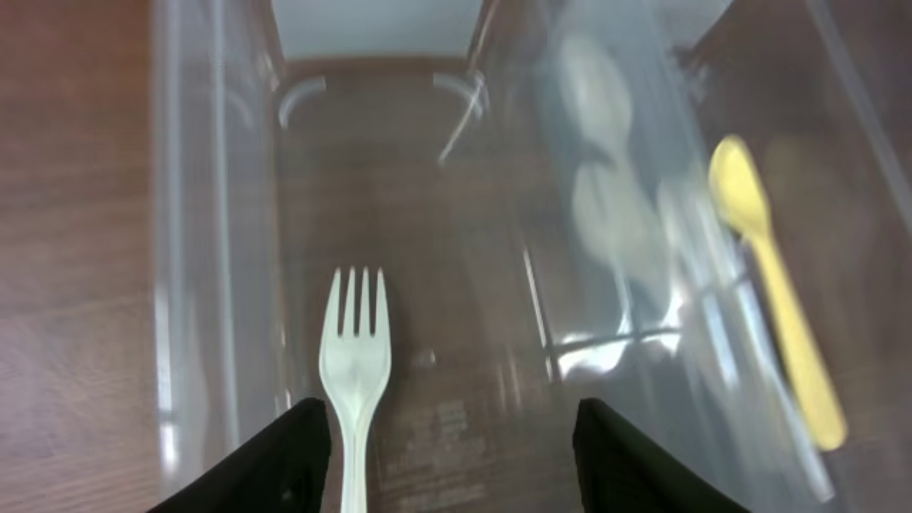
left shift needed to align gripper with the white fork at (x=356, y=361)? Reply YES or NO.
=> YES
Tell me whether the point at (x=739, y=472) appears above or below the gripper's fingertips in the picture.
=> The point at (x=739, y=472) appears below the gripper's fingertips in the picture.
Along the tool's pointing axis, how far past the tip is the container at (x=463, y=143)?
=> It's 16.6 centimetres.
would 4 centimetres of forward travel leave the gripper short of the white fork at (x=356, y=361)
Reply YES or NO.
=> YES
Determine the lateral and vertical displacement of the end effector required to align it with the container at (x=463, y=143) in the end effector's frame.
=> The gripper should go 0.4 centimetres right and 2.1 centimetres up.
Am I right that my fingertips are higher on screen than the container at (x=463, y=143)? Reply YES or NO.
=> NO.
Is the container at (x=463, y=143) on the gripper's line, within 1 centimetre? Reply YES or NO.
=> NO
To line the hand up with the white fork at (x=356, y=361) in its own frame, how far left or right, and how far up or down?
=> It's 4.1 centimetres left and 5.2 centimetres down.
